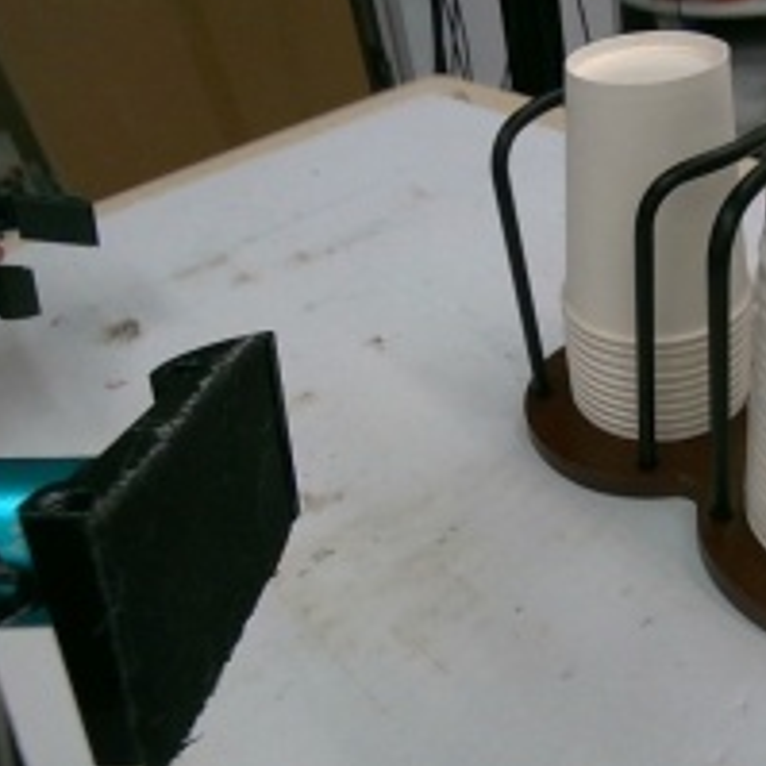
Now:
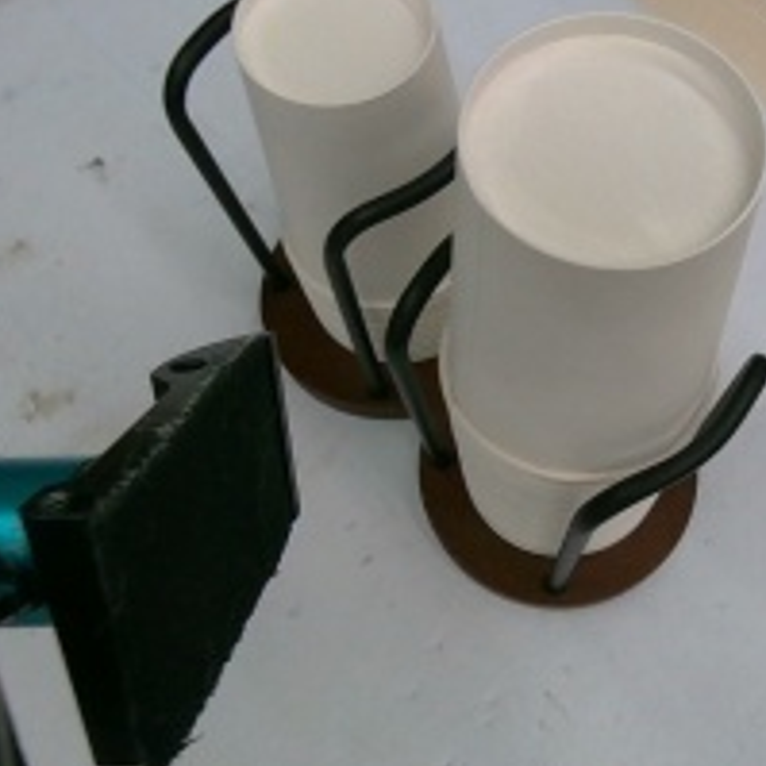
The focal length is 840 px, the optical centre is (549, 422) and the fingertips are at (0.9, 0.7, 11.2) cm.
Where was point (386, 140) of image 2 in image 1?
[692, 121]
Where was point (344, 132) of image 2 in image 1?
[658, 109]
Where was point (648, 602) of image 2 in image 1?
out of view
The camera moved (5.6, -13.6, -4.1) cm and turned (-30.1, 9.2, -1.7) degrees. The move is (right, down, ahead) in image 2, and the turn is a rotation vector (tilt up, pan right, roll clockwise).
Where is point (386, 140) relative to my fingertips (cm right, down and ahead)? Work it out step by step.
Match in image 1: (692, 121)
Lens distortion: small
Corrected for the turn = (692, 121) rotated by (30.1, -9.2, 1.7) degrees = (606, -552)
Shift in y = -552 - 140 = -692 px
Pixels from centre = -552 - 422 = -974 px
Depth = (focal length · move down - pixels from centre · move ahead) / shift = (840 · (-13.6) - (-974) · (-4.1)) / (-692) = (-11424 - 3993.4) / (-692) = -15417.4 / (-692) = 22.3 cm
Right of the camera = (x - centre x) · depth / focal length = (386 - 549) · 22.3 / 840 = -4.3 cm
Down from the camera = (y - centre y) · depth / focal length = (140 - 422) · 22.3 / 840 = -7.5 cm
Offset = (right, down, depth) - fingertips = (-4.3, -7.5, 22.3) - (0.9, 0.7, 11.2) = (-5.2, -8.2, 11.1) cm
Would closing now pinch that exact spot? no
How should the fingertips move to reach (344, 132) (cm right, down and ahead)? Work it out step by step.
Match in image 1: (658, 109)
Lens distortion: small
Corrected for the turn = (658, 109) rotated by (30.1, -9.2, 1.7) degrees = (560, -585)
Shift in y = -585 - 132 = -717 px
Pixels from centre = -585 - 422 = -1007 px
Depth = (focal length · move down - pixels from centre · move ahead) / shift = (840 · (-13.6) - (-1007) · (-4.1)) / (-717) = (-11424 - 4128.7) / (-717) = -15552.7 / (-717) = 21.7 cm
Right of the camera = (x - centre x) · depth / focal length = (344 - 549) · 21.7 / 840 = -5.3 cm
Down from the camera = (y - centre y) · depth / focal length = (132 - 422) · 21.7 / 840 = -7.5 cm
Offset = (right, down, depth) - fingertips = (-5.3, -7.5, 21.7) - (0.9, 0.7, 11.2) = (-6.2, -8.2, 10.5) cm
Would closing now pinch that exact spot? no
